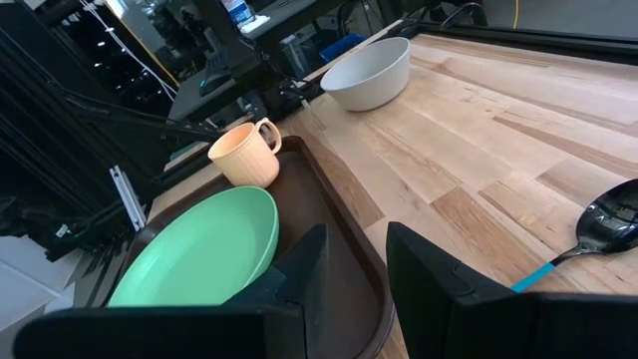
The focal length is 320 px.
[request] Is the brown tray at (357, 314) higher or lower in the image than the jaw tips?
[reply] The brown tray at (357, 314) is lower in the image.
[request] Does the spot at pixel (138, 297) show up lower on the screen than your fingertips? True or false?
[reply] True.
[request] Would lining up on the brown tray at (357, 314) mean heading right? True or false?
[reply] True
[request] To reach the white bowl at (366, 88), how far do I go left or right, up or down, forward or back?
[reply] About 2.2 inches right, 0.5 inches up and 17.5 inches forward.
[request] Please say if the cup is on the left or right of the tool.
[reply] I'd say left.
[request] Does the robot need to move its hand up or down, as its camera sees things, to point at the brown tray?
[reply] That's a move down.
